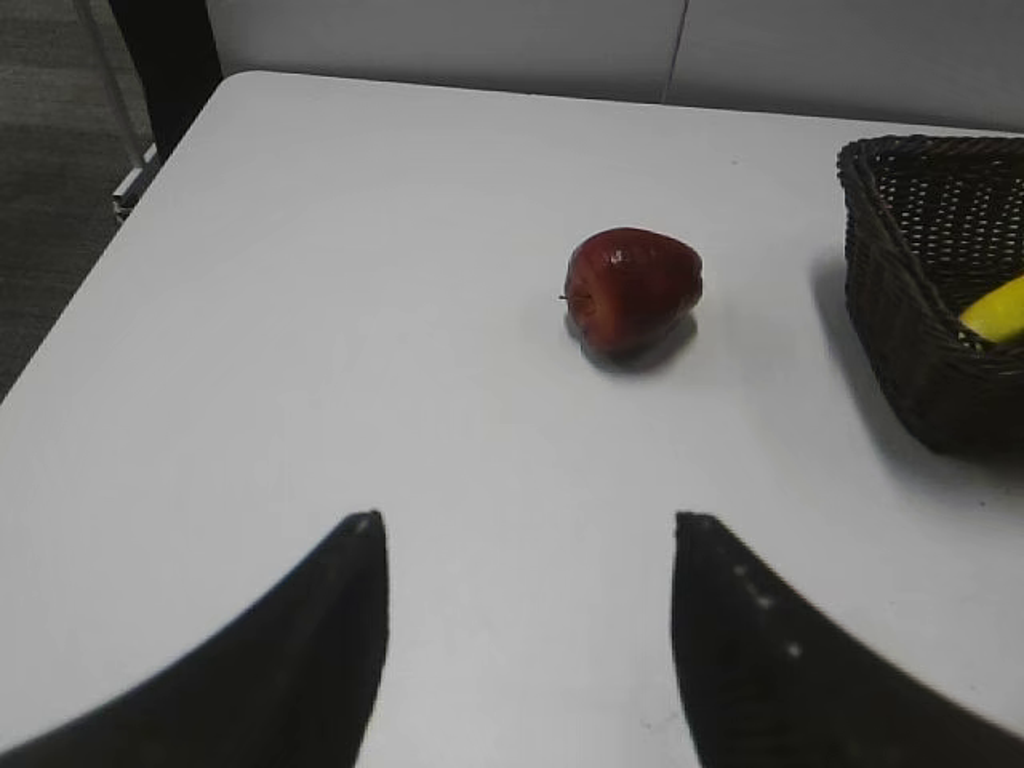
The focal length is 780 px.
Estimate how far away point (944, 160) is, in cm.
47.7
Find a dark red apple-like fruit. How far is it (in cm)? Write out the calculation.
Location: (636, 287)
Endpoints: (566, 283), (691, 308)
Size in pixels = √((691 - 566)² + (308 - 283)²) = 127 px
Real size ≈ 7.8 cm
Depth = focal length × real size / size in pixels = 780 × 7.8 / 127 = 47.9 cm
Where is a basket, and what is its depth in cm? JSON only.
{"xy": [928, 288], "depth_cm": 39.3}
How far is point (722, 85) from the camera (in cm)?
70.5
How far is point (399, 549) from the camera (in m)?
0.396
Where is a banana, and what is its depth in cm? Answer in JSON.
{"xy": [1000, 309], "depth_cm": 45.2}
